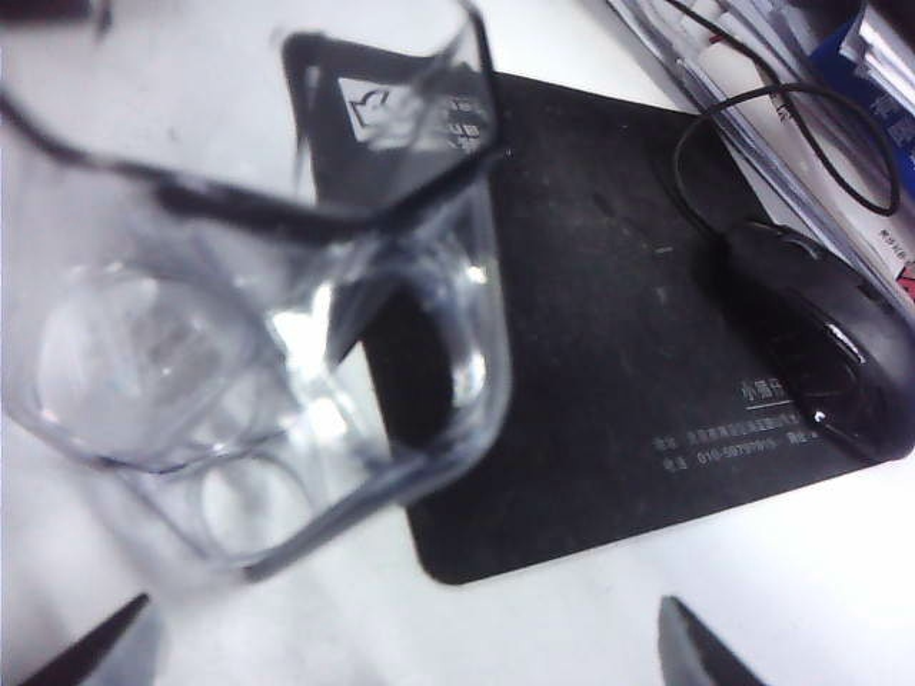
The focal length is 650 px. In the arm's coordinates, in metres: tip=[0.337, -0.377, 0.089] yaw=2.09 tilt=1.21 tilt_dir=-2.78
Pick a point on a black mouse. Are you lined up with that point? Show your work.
Black mouse: at (817, 343)
Spot straight below the gripper: (312, 683)
Offset right in the image ~ 0.177 m
Offset up in the image ~ 0.138 m
Image right, in the arm's axes = (cos(yaw), sin(yaw)) = (cos(2.09), sin(2.09)) = (-0.496, 0.868)
Image up, in the arm's axes = (-sin(yaw), cos(yaw)) = (-0.868, -0.496)
Move = offset right * image right + offset up * image up = 0.177 * (-0.496, 0.868) + 0.138 * (-0.868, -0.496) = (-0.208, 0.085) m
New position = tip + move = (0.337, -0.377) + (-0.208, 0.085) = (0.129, -0.292) m
Length of the move = sqrt((-0.208)**2 + 0.085**2) = 0.225 m
Lined up (within 0.02 m)? 0.225 >= 0.02, so no
